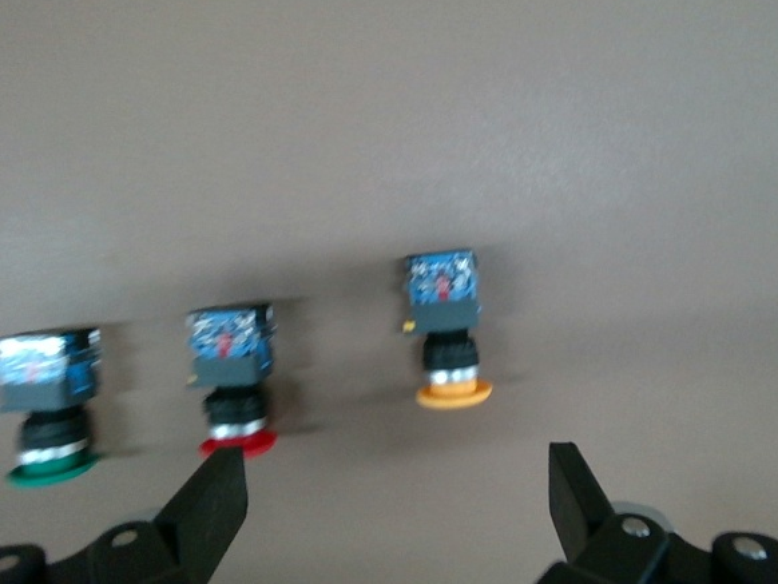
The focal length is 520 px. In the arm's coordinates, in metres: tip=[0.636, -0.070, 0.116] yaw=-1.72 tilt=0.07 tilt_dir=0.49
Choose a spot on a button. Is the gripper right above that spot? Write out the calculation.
Button: pixel (448, 328)
Spot straight below the gripper: (419, 359)
Offset right in the picture ~ 0.016 m
Offset up in the picture ~ 0.023 m
Picture right, in the arm's axes = (cos(yaw), sin(yaw)) = (cos(-1.72), sin(-1.72)) = (-0.149, -0.989)
Picture up, in the arm's axes = (-sin(yaw), cos(yaw)) = (0.989, -0.149)
Move = offset right * picture right + offset up * picture up = 0.016 * (-0.149, -0.989) + 0.023 * (0.989, -0.149) = (0.020, -0.019) m
Target = tip + move = (0.636, -0.070) + (0.020, -0.019) = (0.656, -0.089) m
Length of the move = sqrt(0.020**2 + (-0.019)**2) = 0.028 m
Lined up (within 0.02 m)? 0.028 >= 0.02, so no
